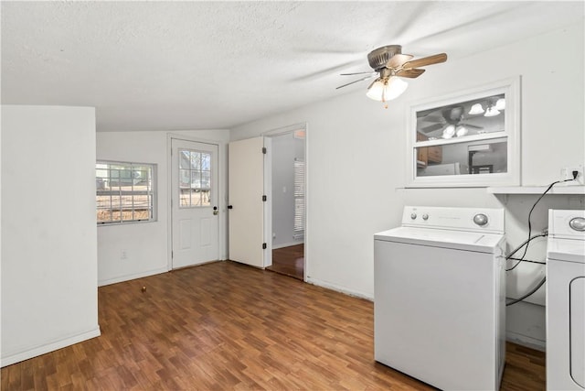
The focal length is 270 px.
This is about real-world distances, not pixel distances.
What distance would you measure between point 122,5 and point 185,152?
10.8 feet

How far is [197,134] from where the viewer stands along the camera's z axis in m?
4.42

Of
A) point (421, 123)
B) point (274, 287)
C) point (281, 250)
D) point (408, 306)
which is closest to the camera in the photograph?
point (408, 306)

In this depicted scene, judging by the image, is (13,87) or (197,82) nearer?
(13,87)

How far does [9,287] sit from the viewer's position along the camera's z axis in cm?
196

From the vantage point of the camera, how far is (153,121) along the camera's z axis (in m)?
3.24

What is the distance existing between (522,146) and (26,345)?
13.0 ft

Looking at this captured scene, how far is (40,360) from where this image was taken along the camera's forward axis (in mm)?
1988

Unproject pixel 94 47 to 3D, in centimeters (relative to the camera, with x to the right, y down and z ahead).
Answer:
(-103, -77, 143)

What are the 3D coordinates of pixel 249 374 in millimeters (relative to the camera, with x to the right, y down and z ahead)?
(-279, 1169, 1804)

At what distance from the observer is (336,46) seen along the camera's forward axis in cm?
188

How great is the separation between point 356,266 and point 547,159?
1.86m

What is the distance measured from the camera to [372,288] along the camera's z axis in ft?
9.56

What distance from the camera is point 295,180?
6047mm

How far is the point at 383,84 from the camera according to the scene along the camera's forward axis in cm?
195

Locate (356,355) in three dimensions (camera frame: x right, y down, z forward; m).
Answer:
(0.47, 1.16, 1.99)

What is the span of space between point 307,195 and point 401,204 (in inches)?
48.2

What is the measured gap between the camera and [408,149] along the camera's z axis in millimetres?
2633

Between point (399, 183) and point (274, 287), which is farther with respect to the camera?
point (274, 287)

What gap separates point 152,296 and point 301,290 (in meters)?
1.72

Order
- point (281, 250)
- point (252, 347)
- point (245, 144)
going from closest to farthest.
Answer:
1. point (252, 347)
2. point (245, 144)
3. point (281, 250)

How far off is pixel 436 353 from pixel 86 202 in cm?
278

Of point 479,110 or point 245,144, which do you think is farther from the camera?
point 245,144
